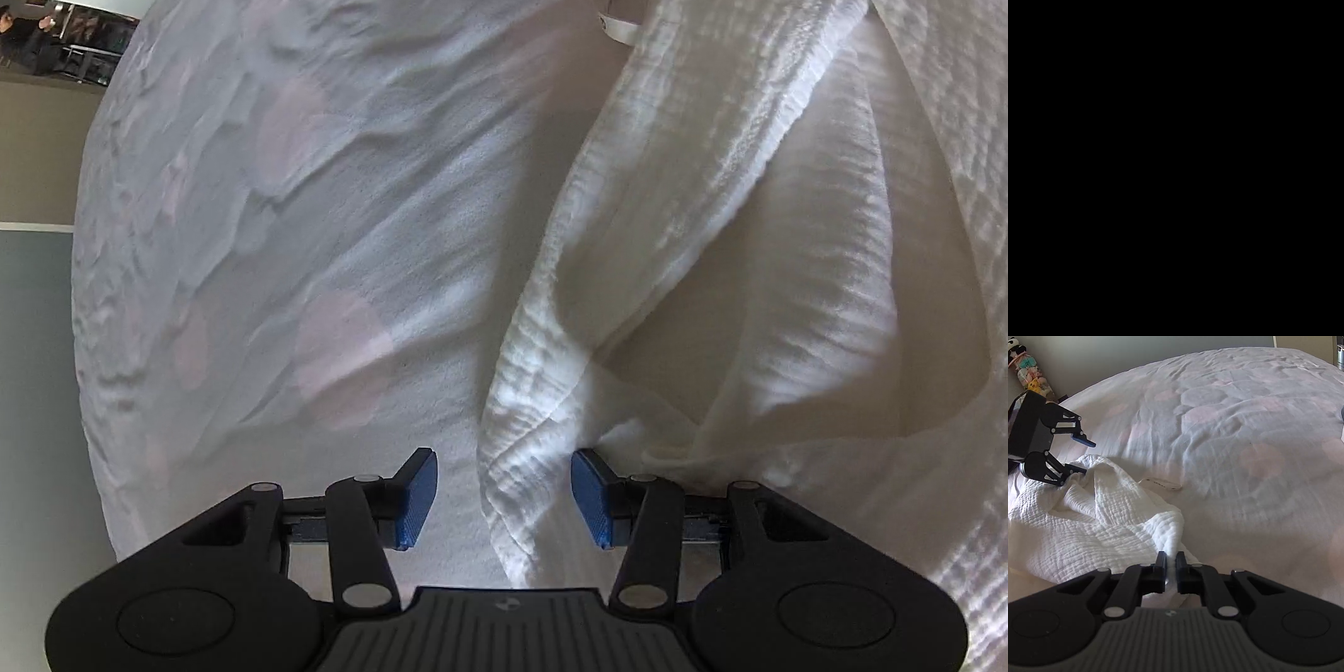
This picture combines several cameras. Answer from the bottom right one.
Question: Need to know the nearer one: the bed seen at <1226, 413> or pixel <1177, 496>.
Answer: pixel <1177, 496>

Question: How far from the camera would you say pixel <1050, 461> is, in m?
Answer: 0.265 m

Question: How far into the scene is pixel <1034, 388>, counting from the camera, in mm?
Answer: 1370 mm

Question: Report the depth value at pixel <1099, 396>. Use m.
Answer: 0.705 m

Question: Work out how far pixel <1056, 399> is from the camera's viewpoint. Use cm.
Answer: 167.7 cm

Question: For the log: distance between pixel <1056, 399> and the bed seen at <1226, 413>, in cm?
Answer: 223.6 cm

